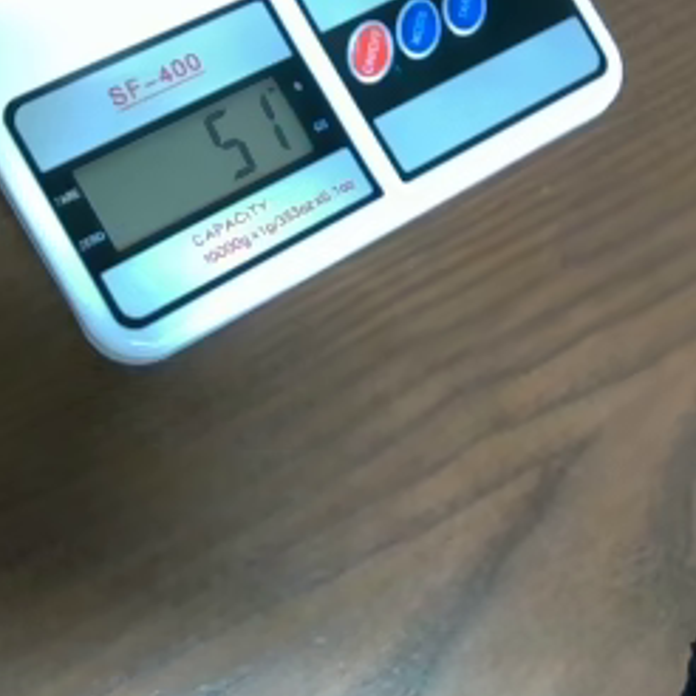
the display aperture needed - 2.0 centimetres
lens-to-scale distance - 21.0 centimetres
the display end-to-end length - 5.0 centimetres
